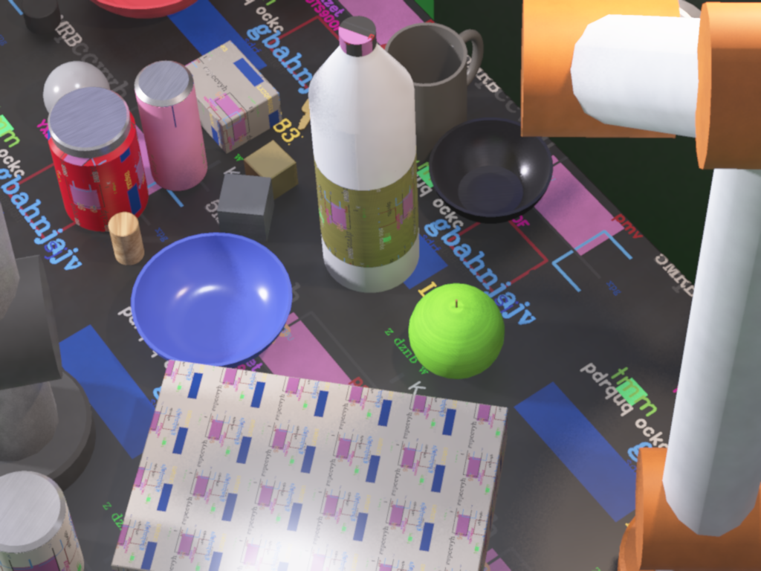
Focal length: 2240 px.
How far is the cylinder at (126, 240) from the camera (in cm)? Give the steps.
True size ≈ 5.1 cm
Endpoints: (120, 212), (132, 264)
Size in the image = √((132 - 120)² + (264 - 212)²) = 53 px
Distance from the camera = focal length × true size / size in the image = 2240 × 5.1 / 53 = 215.5 cm
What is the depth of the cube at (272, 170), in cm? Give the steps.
True size ≈ 4.8 cm
Endpoints: (254, 152), (290, 188)
Size in the image = √((290 - 254)² + (188 - 152)²) = 51 px
Distance from the camera = focal length × true size / size in the image = 2240 × 4.8 / 51 = 210.8 cm
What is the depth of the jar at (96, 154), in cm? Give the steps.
True size ≈ 12.2 cm
Endpoints: (80, 88), (112, 216)
Size in the image = √((112 - 80)² + (216 - 88)²) = 132 px
Distance from the camera = focal length × true size / size in the image = 2240 × 12.2 / 132 = 207.0 cm
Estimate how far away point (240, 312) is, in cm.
201.2
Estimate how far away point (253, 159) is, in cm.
207.0
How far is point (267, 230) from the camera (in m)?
2.06
